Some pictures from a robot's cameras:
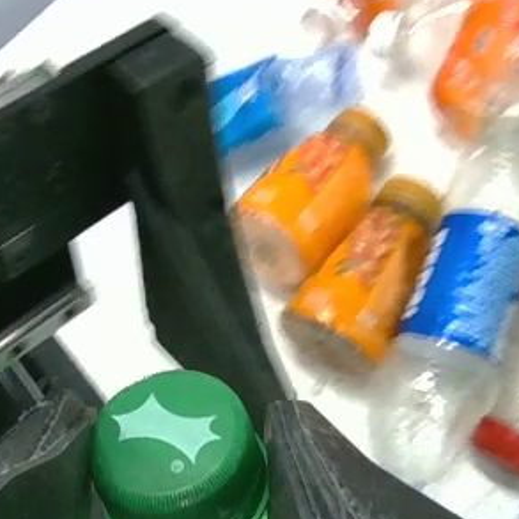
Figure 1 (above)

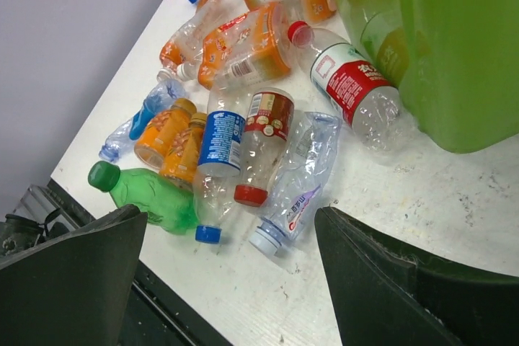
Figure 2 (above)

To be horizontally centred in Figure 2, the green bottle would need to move right.
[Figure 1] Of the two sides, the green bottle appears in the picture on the left.
